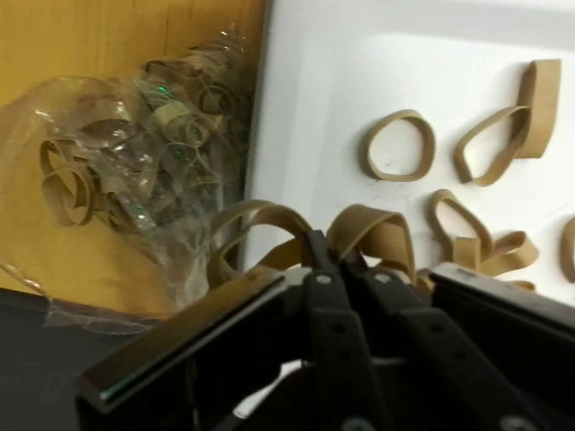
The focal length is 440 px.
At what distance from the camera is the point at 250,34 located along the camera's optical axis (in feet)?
1.310

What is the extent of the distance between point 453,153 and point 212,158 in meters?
0.151

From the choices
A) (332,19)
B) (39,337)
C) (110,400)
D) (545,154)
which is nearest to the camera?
(110,400)

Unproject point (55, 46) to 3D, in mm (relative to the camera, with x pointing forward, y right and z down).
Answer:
(407, -220, -160)

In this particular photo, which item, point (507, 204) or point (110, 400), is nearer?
point (110, 400)

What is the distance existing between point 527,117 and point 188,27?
0.287m

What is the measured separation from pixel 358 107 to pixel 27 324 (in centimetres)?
49.5

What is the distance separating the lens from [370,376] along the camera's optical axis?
0.083m

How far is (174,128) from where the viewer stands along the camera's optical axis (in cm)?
26.5

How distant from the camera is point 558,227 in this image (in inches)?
11.96

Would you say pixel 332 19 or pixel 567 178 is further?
pixel 567 178

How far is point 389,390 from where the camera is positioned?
0.090m

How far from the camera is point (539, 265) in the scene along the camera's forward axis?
31.5 cm

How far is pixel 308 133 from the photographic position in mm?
277

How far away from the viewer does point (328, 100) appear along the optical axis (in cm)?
26.9

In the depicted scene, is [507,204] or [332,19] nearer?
[332,19]

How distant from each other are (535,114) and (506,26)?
0.051 m

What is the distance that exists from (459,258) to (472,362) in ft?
0.690

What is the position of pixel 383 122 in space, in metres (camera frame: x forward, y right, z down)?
(0.267, 0.056, -0.055)

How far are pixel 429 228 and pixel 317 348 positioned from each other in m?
0.232

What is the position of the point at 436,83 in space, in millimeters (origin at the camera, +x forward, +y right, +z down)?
(266, 86, -77)

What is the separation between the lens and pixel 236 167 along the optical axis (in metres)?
0.313

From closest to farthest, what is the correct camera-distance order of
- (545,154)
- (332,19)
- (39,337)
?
(332,19) → (545,154) → (39,337)
